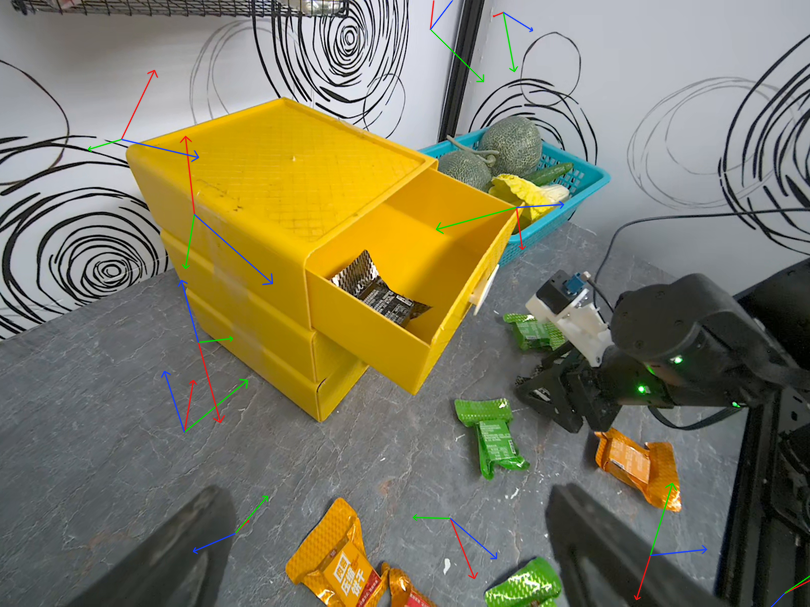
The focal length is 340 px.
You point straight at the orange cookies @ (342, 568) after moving 3.8 cm left and 22.3 cm down.
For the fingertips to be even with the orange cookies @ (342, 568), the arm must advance 9.8 cm.
